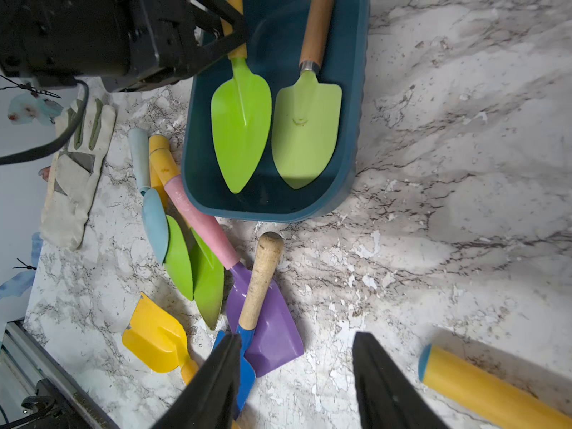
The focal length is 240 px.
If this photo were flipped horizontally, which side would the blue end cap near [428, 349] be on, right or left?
left

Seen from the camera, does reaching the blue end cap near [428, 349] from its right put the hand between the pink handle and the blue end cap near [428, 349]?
no

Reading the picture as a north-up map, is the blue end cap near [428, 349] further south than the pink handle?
yes

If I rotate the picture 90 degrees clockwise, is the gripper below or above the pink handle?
below

